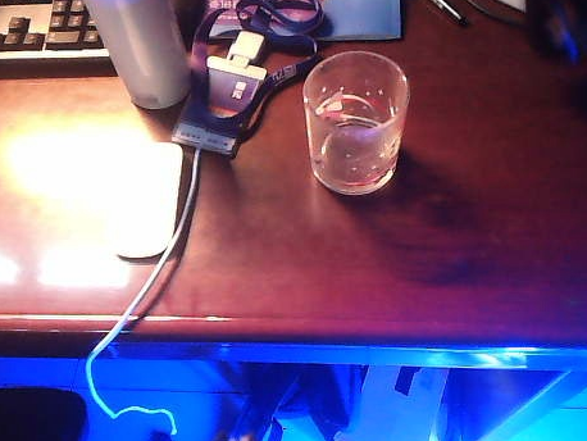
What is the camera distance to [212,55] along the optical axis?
578 mm

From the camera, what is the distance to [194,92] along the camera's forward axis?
21.61 inches

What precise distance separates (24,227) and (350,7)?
1.236 ft

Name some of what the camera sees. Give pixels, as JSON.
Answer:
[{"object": "cup", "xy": [356, 122]}]

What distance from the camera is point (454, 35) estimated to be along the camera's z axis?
0.575 m

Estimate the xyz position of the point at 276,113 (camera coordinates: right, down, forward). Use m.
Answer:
(-0.016, -0.100, 0.542)

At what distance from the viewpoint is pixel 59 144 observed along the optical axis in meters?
0.539

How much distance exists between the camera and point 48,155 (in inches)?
20.99

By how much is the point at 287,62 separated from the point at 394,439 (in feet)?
2.695

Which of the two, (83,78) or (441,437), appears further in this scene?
(441,437)

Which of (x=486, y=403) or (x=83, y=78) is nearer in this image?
(x=83, y=78)

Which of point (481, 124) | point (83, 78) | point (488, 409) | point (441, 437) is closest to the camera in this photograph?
point (481, 124)

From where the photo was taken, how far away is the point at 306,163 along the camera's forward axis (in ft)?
1.680

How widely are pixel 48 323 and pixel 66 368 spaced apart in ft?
3.308

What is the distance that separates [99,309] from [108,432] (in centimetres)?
97.7

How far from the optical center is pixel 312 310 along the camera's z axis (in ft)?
1.460

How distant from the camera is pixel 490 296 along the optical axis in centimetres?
44.2

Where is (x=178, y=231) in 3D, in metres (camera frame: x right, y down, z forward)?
(-0.095, 0.009, 0.480)
